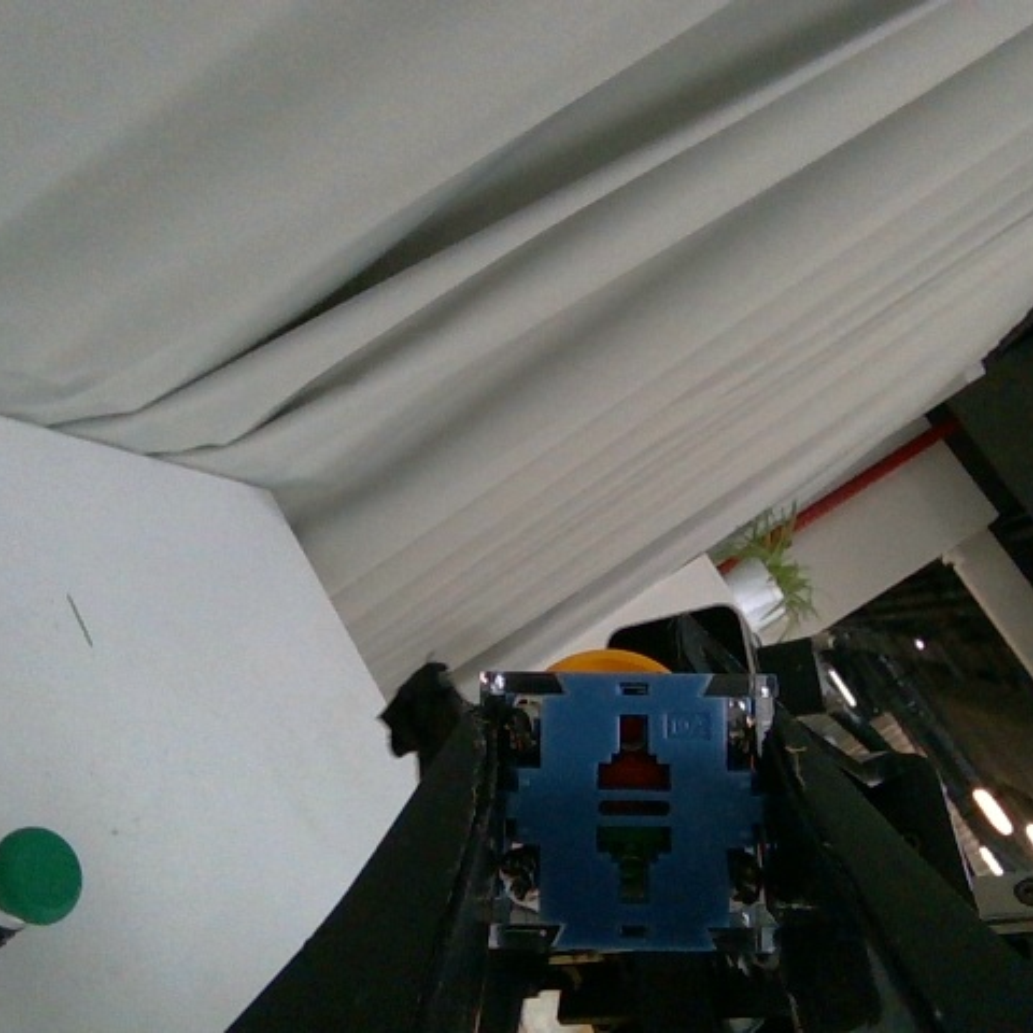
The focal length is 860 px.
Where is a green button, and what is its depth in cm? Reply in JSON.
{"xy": [35, 870], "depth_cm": 32.7}
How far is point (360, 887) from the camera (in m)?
0.07
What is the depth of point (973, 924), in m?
0.07
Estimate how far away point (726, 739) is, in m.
0.09
